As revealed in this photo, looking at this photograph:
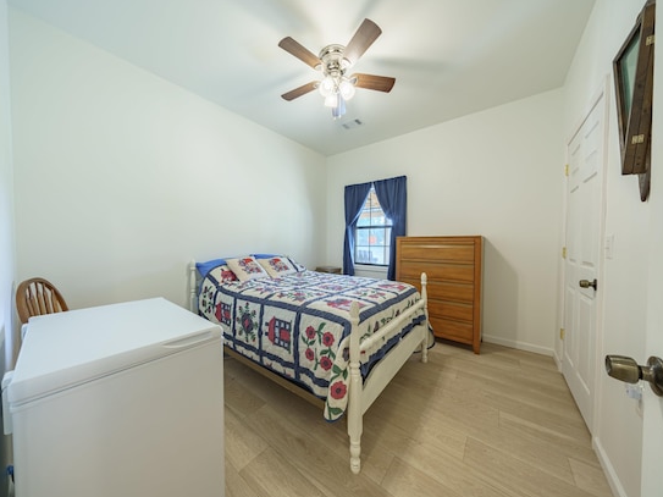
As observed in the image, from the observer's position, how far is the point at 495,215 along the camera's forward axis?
288 centimetres

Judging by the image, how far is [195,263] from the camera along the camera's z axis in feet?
8.45

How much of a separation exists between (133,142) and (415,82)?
2.71 metres

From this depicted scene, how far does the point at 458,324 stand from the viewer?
8.87 feet

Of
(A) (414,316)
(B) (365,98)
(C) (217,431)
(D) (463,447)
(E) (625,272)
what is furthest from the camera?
(B) (365,98)

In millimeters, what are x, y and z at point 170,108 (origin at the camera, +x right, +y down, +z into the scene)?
(-1620, -1405, 2377)

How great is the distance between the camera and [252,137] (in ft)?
10.3

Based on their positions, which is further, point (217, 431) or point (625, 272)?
point (625, 272)

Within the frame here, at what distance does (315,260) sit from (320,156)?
1821 mm

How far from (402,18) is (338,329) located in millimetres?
2142

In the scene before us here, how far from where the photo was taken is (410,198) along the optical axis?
3442 mm

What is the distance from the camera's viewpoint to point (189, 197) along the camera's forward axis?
101 inches

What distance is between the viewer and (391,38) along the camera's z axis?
6.10 ft

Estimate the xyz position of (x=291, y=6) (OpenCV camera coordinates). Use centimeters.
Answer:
(-27, -161, 161)

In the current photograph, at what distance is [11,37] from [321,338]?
2919mm

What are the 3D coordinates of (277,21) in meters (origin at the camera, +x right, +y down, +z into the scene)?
(-0.39, -1.62, 1.72)

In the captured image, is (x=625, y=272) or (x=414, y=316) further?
(x=414, y=316)

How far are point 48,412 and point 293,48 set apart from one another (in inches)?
82.4

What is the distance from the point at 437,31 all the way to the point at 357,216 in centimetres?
243

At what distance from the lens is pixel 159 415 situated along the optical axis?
80 centimetres

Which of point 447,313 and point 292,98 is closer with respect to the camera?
point 292,98

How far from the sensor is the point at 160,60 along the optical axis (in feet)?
6.83

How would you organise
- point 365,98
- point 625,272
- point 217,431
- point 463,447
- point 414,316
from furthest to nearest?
point 365,98 → point 414,316 → point 463,447 → point 625,272 → point 217,431
